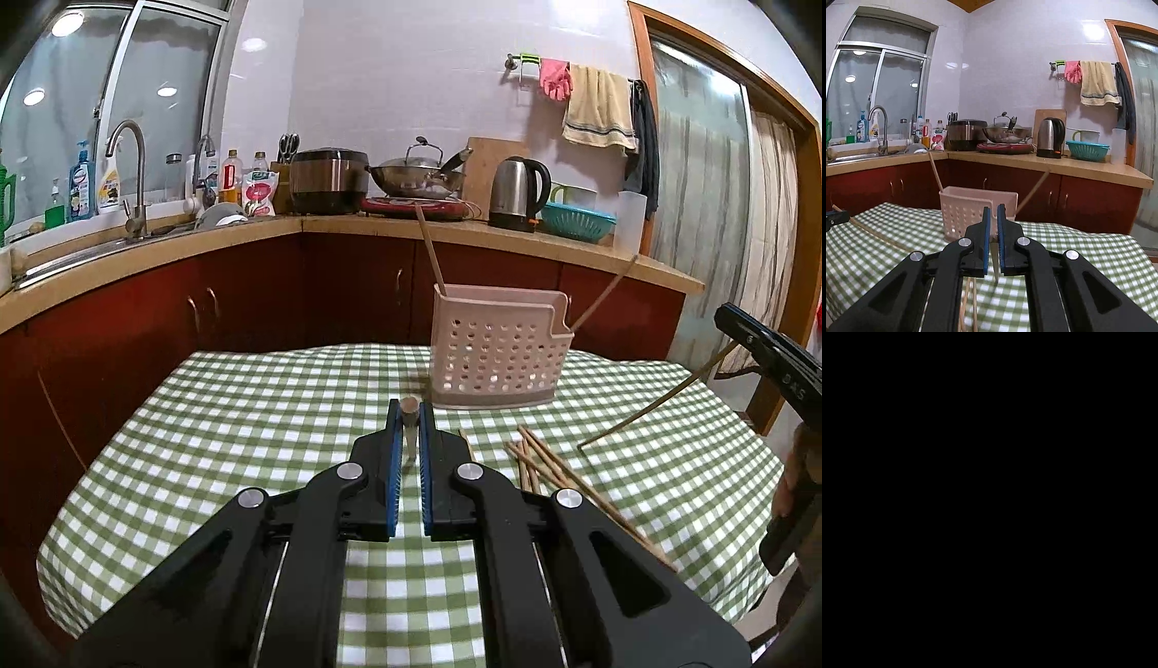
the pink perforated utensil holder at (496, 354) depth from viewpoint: 372mm
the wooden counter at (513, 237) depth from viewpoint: 698mm
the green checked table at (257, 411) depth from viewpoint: 358mm
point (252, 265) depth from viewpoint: 724mm
